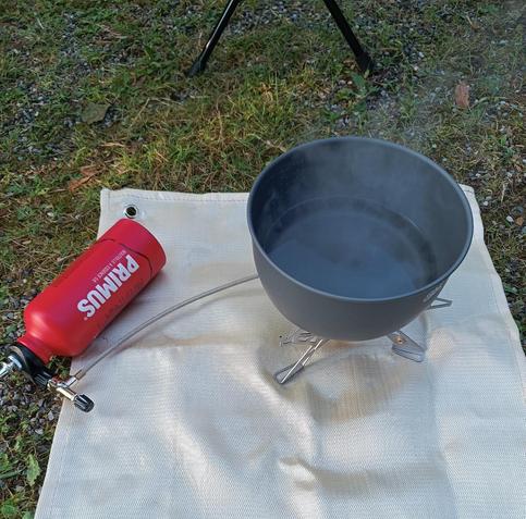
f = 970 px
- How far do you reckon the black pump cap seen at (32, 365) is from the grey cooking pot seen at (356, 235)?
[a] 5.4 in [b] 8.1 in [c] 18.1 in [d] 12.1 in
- d
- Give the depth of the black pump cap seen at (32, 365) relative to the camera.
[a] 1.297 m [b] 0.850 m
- b
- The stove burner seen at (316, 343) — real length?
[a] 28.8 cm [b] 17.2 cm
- b
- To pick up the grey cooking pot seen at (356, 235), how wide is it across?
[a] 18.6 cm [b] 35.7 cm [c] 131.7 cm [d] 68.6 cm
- a
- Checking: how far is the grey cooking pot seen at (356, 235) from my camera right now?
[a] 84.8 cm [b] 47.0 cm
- a
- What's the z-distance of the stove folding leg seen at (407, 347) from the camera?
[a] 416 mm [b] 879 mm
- b
